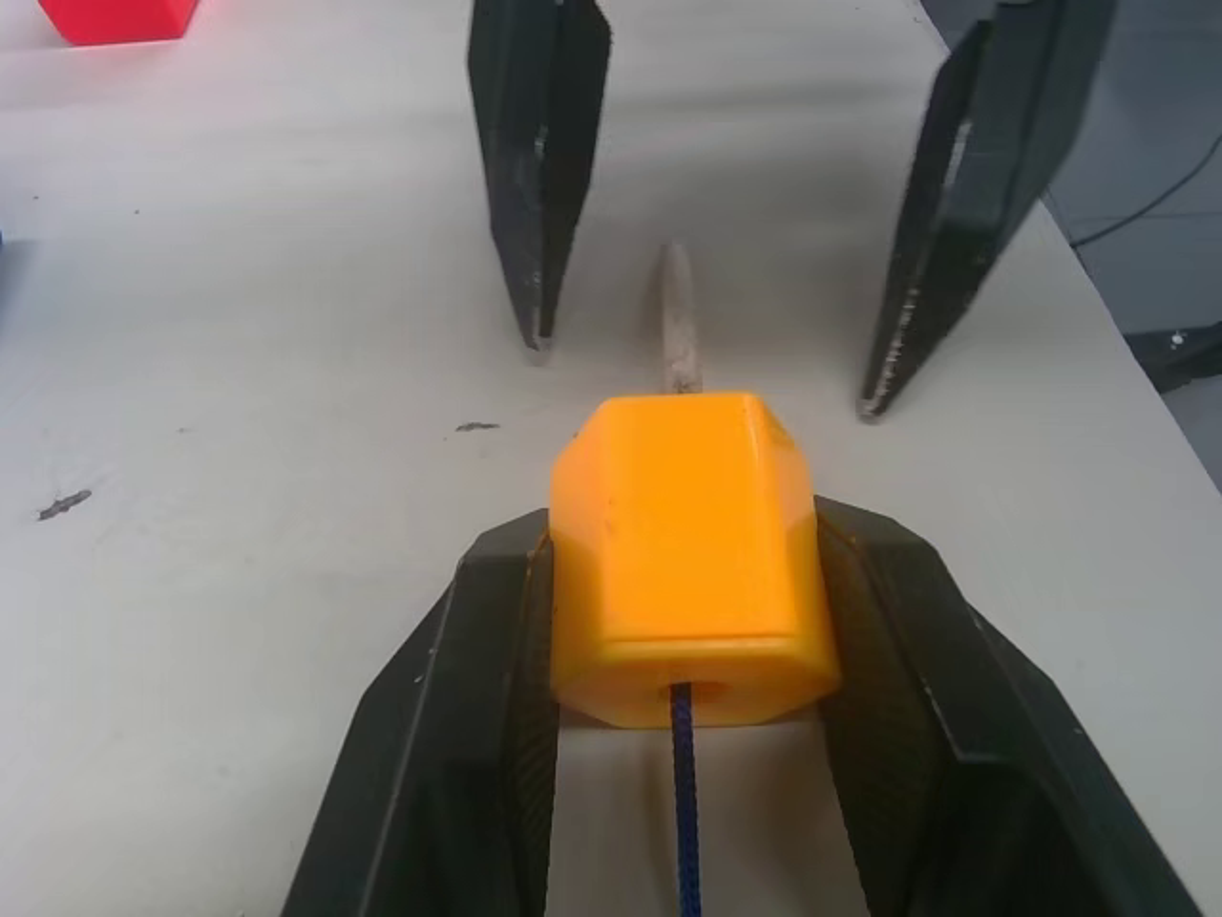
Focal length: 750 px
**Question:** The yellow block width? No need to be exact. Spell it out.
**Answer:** Three centimetres.

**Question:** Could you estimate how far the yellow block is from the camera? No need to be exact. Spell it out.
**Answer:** Seven centimetres.

